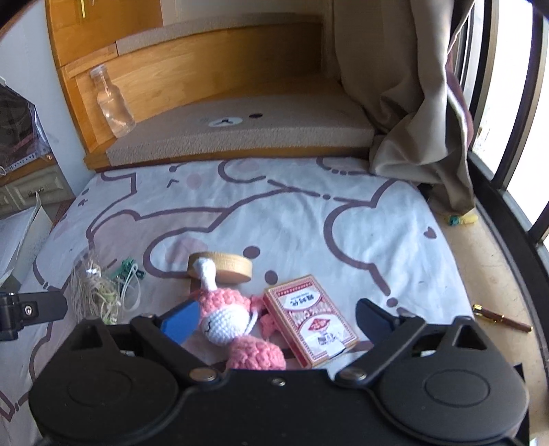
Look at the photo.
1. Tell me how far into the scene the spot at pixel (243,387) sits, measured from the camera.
5.3 cm
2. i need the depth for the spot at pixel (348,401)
4.7 cm
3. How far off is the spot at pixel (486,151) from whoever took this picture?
36.7 cm
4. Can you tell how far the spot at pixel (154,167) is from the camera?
45.3 cm
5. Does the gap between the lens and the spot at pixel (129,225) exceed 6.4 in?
Yes
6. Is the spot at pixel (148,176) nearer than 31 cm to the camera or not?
No
